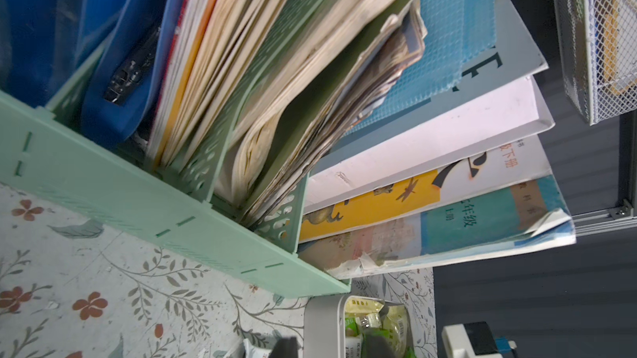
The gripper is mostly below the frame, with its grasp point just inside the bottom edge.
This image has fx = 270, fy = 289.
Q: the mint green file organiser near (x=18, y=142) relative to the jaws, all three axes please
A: left by 151 mm, up by 52 mm, forward by 66 mm
